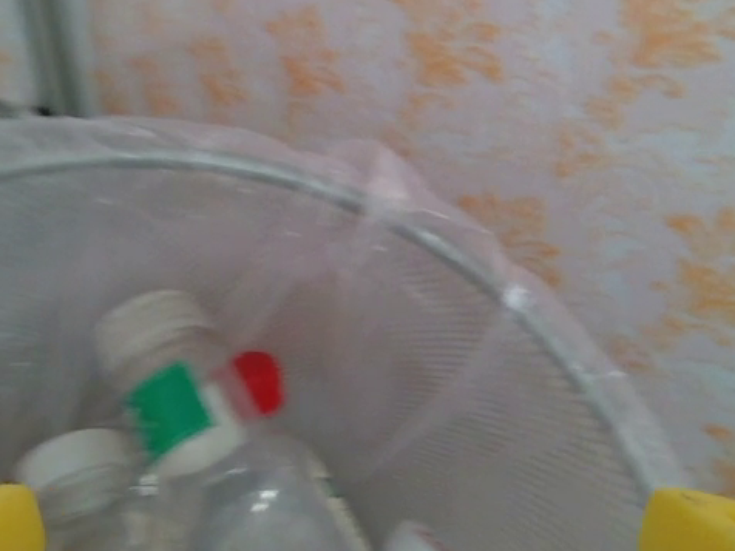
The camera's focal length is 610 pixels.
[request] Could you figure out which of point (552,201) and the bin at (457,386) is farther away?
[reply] point (552,201)
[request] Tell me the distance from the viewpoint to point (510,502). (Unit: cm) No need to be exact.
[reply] 21
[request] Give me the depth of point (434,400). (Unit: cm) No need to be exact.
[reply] 22
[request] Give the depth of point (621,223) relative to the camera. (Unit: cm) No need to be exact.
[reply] 23
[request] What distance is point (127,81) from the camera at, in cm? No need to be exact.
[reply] 48
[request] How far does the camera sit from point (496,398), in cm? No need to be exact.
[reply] 20
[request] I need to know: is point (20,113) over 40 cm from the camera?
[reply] Yep.
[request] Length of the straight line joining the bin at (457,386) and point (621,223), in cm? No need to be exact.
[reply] 9
